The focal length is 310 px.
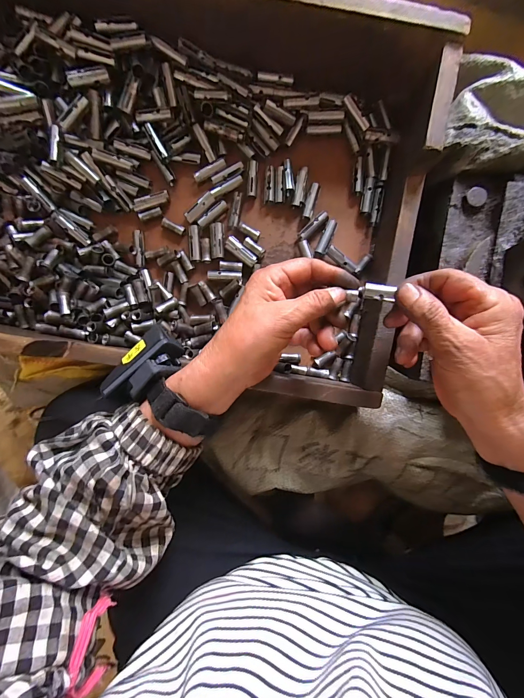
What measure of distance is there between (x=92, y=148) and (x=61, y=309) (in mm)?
164

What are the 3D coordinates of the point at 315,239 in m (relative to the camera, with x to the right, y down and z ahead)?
(0.058, -0.120, 0.337)

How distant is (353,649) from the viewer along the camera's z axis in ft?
0.720

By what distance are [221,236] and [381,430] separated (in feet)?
0.885

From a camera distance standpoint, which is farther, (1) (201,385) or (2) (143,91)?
(2) (143,91)

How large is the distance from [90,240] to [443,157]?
0.373 m

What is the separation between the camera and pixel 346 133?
0.331 metres

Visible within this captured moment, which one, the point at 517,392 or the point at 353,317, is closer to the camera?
the point at 517,392

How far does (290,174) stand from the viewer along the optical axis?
0.325 metres

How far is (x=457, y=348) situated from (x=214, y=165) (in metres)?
0.291

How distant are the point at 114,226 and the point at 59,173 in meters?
0.070

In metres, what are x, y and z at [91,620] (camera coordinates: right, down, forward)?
(-0.115, 0.184, 0.210)

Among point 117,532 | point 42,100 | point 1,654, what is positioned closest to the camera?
point 1,654

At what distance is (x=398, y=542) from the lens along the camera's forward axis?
1.660ft

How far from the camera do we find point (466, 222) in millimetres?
308

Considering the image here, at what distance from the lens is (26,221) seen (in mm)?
306

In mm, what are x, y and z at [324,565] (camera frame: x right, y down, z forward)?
(65, 228, 325)

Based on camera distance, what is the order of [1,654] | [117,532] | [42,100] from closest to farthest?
[1,654], [117,532], [42,100]

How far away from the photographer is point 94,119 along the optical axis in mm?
306

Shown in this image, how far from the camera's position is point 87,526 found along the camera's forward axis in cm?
22.6

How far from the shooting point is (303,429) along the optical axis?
34.9 cm

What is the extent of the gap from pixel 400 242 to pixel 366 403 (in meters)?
0.154

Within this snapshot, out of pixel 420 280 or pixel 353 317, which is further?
pixel 353 317
